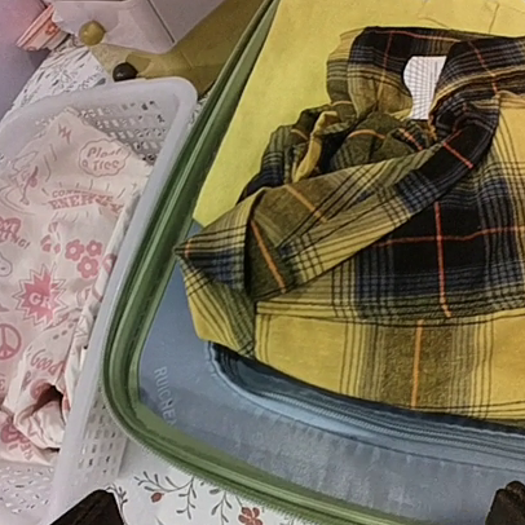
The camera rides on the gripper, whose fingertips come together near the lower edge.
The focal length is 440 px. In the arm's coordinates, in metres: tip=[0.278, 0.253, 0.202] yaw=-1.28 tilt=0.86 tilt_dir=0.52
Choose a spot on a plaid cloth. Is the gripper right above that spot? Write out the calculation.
Plaid cloth: at (484, 259)
Spot straight below the gripper: (359, 492)
Gap right in the image ~ 0.063 m
Gap up in the image ~ 0.092 m
Image right, in the arm's axes = (cos(yaw), sin(yaw)) = (cos(-1.28), sin(-1.28)) = (0.287, -0.958)
Image up, in the arm's axes = (-sin(yaw), cos(yaw)) = (0.958, 0.287)
Move = gap right * image right + gap up * image up = 0.063 * (0.287, -0.958) + 0.092 * (0.958, 0.287) = (0.106, -0.034) m
Goal = tip + move = (0.278, 0.253) + (0.106, -0.034) = (0.384, 0.219) m
Distance to move = sqrt(0.106**2 + (-0.034)**2) = 0.111 m
Lined up (within 0.02 m)? 0.111 >= 0.02, so no
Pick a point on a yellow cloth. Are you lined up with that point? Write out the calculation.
Yellow cloth: at (291, 87)
Spot straight below the gripper: (359, 492)
Gap right in the image ~ -0.025 m
Gap up in the image ~ 0.236 m
Image right, in the arm's axes = (cos(yaw), sin(yaw)) = (cos(-1.28), sin(-1.28)) = (0.287, -0.958)
Image up, in the arm's axes = (-sin(yaw), cos(yaw)) = (0.958, 0.287)
Move = gap right * image right + gap up * image up = -0.025 * (0.287, -0.958) + 0.236 * (0.958, 0.287) = (0.219, 0.092) m
Goal = tip + move = (0.278, 0.253) + (0.219, 0.092) = (0.497, 0.345) m
Distance to move = sqrt(0.219**2 + 0.092**2) = 0.238 m
Lined up (within 0.02 m)? 0.238 >= 0.02, so no
